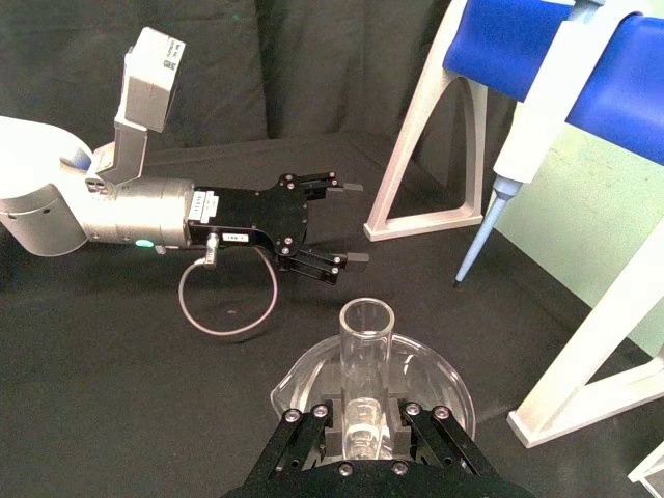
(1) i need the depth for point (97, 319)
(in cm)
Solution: 39 centimetres.
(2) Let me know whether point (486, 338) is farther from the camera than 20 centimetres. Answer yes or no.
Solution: Yes.
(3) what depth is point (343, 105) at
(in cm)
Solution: 77 centimetres.
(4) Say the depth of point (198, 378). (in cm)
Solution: 34 centimetres.
